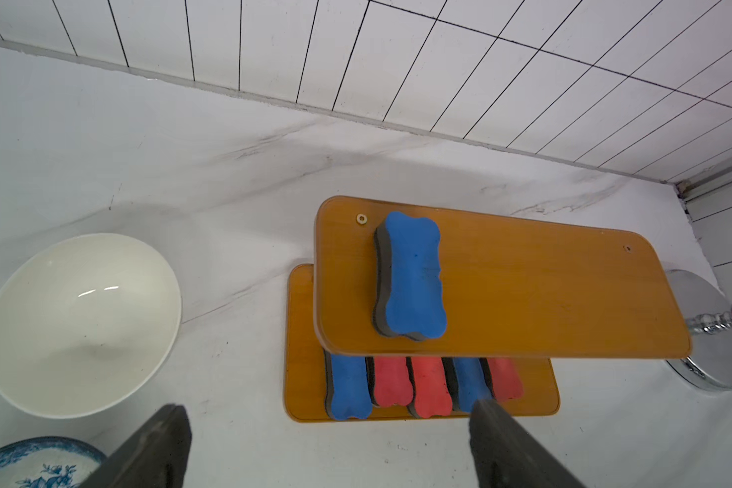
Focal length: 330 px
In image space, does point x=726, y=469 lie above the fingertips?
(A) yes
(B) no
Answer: (B)
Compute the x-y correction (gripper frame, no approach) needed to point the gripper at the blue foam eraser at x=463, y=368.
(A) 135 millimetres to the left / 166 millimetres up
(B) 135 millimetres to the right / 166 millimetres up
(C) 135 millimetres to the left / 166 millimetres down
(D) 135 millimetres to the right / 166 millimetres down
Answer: (D)
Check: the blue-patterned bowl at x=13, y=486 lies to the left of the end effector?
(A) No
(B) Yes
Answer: (B)
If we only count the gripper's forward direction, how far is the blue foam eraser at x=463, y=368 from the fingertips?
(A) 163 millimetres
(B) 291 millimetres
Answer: (A)
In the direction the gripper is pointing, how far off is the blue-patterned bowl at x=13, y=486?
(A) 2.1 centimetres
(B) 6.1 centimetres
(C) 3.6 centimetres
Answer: (B)
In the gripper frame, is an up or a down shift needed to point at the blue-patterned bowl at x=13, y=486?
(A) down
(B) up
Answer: (A)
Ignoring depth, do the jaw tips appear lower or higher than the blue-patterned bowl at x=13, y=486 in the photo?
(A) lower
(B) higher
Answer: (B)
